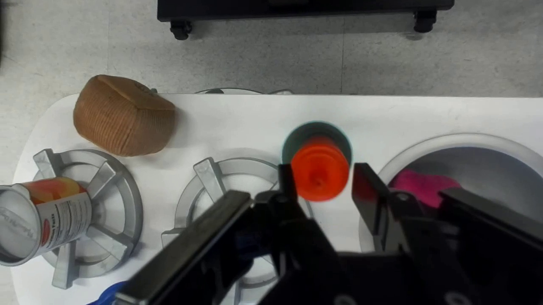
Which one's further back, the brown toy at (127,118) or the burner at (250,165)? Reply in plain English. Ranking the brown toy at (127,118) and the burner at (250,165) by depth, the farther comes out as the burner.
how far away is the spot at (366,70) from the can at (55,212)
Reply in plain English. Measured point to point, the can at (55,212) and the spot at (366,70) are 653 mm apart.
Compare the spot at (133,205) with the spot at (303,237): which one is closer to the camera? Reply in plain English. Looking at the spot at (133,205) and the spot at (303,237), the camera sits closer to the spot at (303,237).
